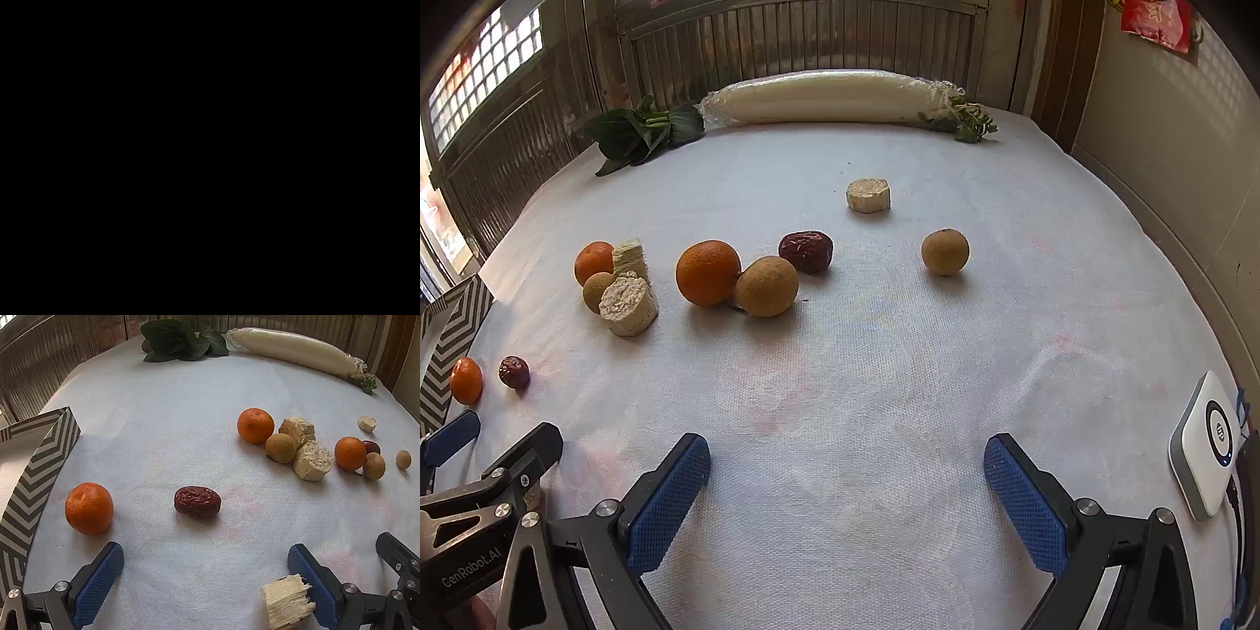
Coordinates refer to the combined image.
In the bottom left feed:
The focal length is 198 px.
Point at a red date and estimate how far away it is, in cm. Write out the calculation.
Position in the image: (197, 502)
Endpoints: (174, 497), (221, 506)
Size in the image = sqrt((221 - 174)^2 + (506 - 497)^2) = 48 px
Actual size ≈ 2.9 cm
Depth = focal length * actual size / size in the image = 198 * 2.9 / 48 = 12.0 cm
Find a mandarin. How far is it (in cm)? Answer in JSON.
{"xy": [89, 507], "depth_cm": 10.0}
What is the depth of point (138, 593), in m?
0.097
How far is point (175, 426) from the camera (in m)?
0.178
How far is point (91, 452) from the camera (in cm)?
16.0
